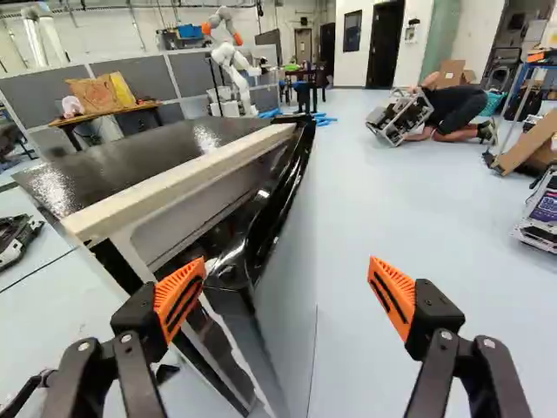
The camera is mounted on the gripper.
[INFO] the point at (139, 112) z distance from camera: 95.9 in.
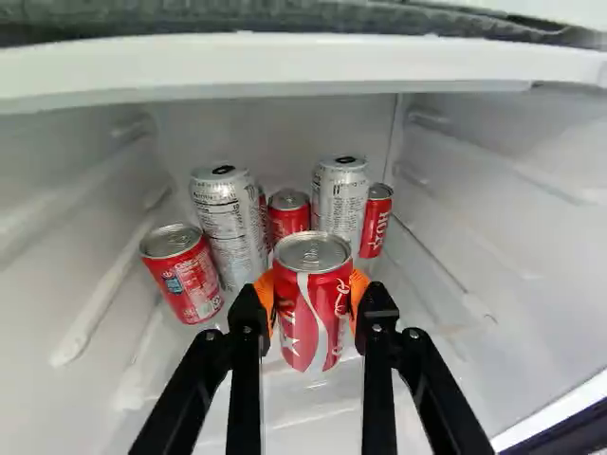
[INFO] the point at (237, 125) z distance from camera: 13.0 in.
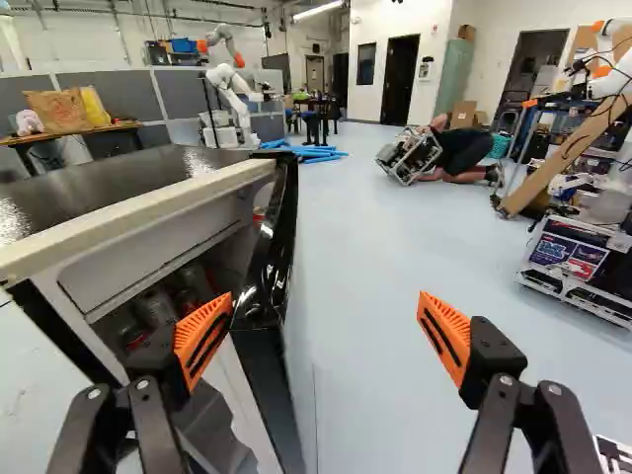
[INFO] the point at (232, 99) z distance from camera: 94.2 in.
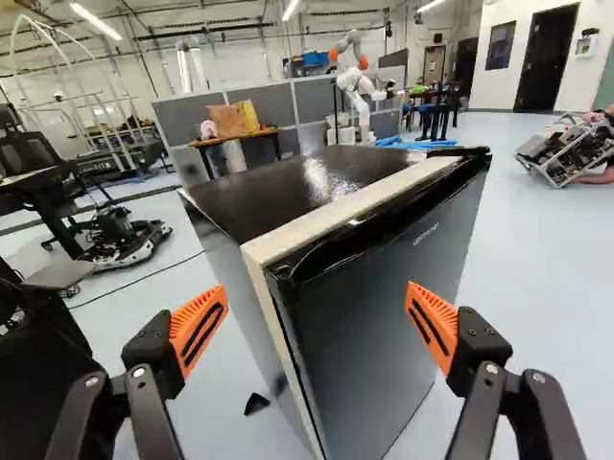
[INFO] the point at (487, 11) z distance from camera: 199.0 in.
